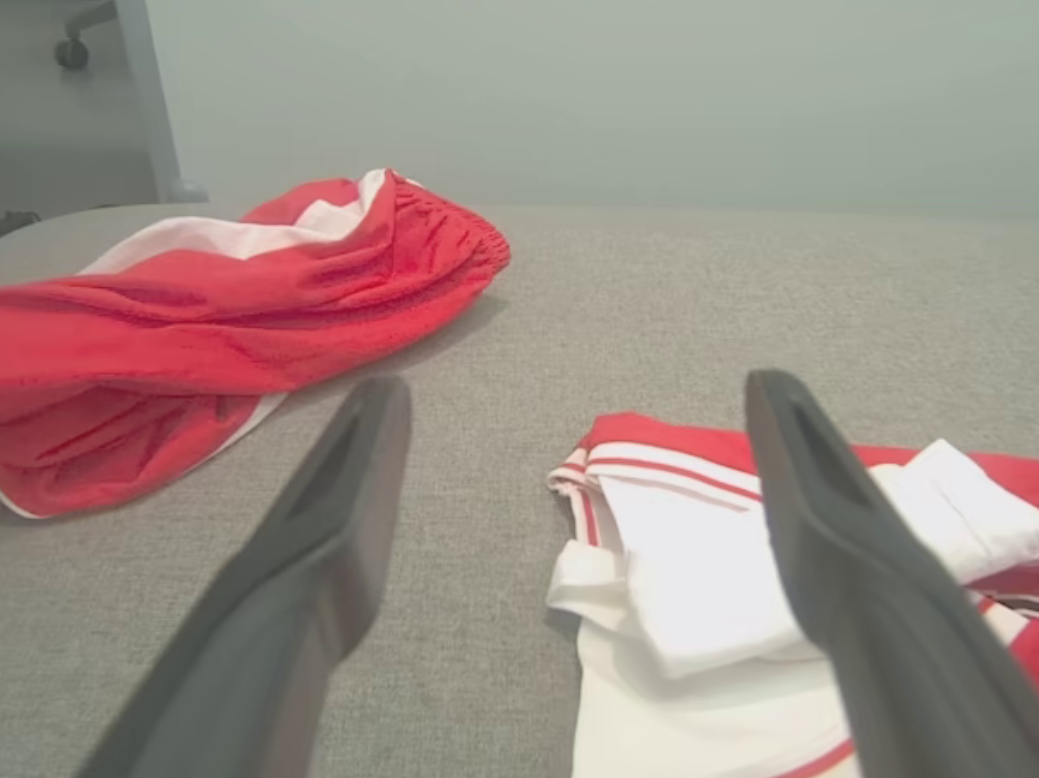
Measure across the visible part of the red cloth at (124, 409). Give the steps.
Real size ≈ 8.2 cm
Edge pixels: (76, 277), (154, 488)
Apparent size = √((154 − 76)² + (488 − 277)²) = 225 px
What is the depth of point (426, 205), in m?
0.40
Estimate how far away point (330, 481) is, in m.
0.09
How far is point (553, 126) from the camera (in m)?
0.84
